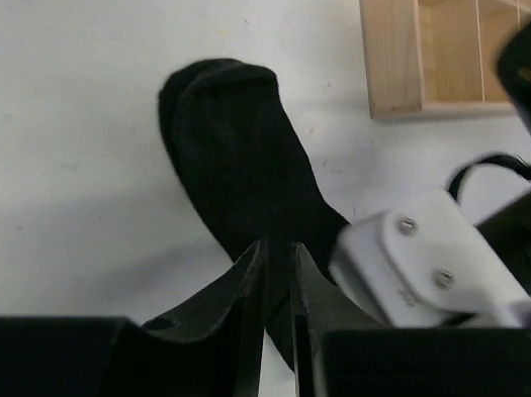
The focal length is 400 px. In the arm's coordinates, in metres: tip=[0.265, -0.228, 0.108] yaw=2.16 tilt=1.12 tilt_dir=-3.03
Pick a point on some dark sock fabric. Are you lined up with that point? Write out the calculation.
Dark sock fabric: at (240, 160)
Spot straight below the gripper: (278, 249)
Error right in the image ≈ 0.046 m, ignoring height (the point only appears left of the landing spot because of the viewpoint)
Error up in the image ≈ 0.049 m
Image right, in the arm's axes = (cos(yaw), sin(yaw)) = (cos(2.16), sin(2.16)) = (-0.556, 0.831)
Image up, in the arm's axes = (-sin(yaw), cos(yaw)) = (-0.831, -0.556)
Move = error right × image right + error up × image up = 0.046 × (-0.556, 0.831) + 0.049 × (-0.831, -0.556) = (-0.066, 0.011) m
Target = tip + move = (0.265, -0.228) + (-0.066, 0.011) = (0.199, -0.217) m
Distance to move = √((-0.066)² + 0.011²) = 0.067 m
Lined up (within 0.02 m)? 0.067 ≥ 0.02, so no
